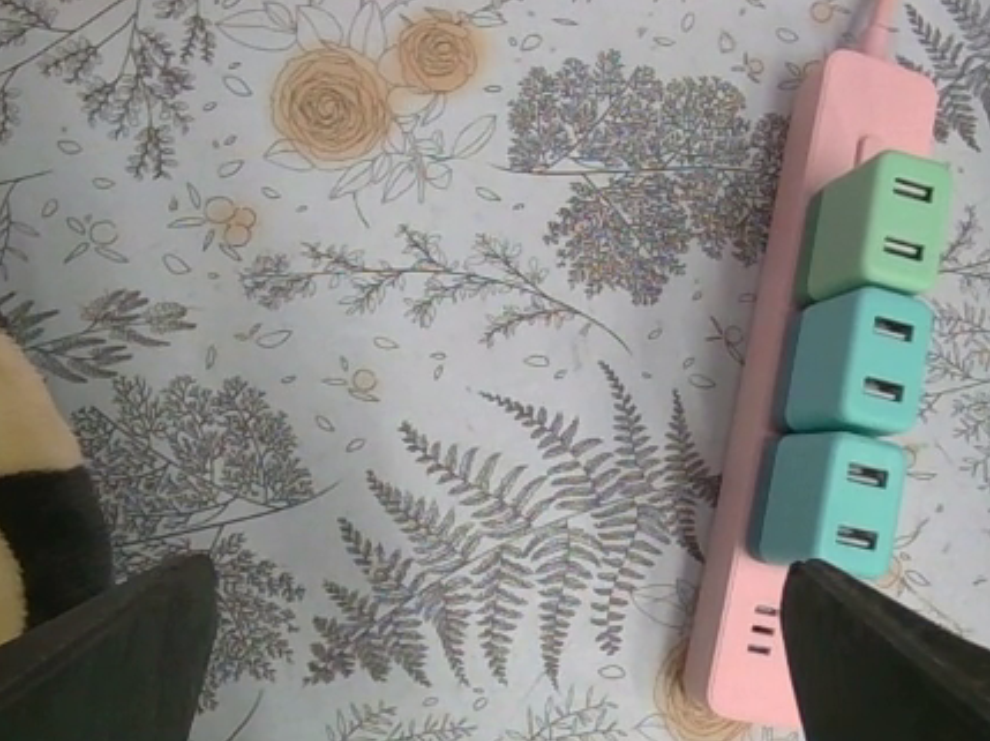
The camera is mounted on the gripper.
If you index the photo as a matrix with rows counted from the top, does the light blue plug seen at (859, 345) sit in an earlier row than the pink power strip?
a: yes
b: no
b
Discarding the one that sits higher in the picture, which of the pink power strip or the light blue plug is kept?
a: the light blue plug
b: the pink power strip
a
